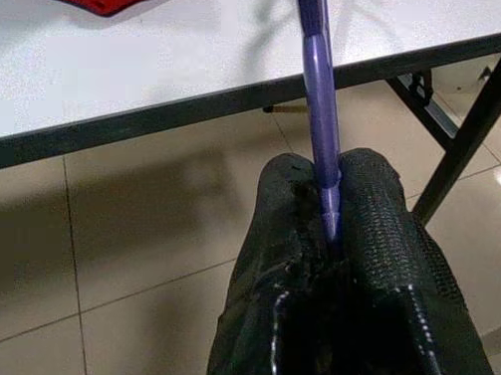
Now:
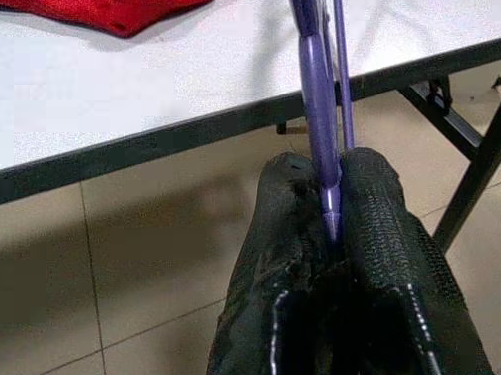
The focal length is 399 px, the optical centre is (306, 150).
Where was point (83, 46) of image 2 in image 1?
[61, 22]
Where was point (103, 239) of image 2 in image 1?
[84, 207]
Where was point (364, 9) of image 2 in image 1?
[345, 0]
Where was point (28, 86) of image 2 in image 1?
[5, 60]
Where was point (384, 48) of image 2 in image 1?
[361, 41]
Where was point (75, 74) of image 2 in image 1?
[53, 51]
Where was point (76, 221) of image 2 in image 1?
[57, 188]
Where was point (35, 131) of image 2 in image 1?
[10, 107]
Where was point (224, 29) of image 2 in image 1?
[205, 13]
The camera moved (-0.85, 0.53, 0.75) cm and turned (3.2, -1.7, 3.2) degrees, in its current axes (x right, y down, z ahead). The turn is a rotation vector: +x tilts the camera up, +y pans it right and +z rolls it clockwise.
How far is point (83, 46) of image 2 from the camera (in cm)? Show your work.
Match in image 1: (61, 22)
Lens distortion: too large to triangulate
Estimated depth ≈ 19.4 cm
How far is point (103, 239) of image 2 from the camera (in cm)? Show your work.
Match in image 1: (84, 207)
Lens distortion: small
Without the rotation = (84, 207) rotated by (-3.2, 1.7, -3.2) degrees = (101, 241)
Shift in x = 101 - 103 = -2 px, too small to triangulate
Estimated depth ≈ 89.4 cm
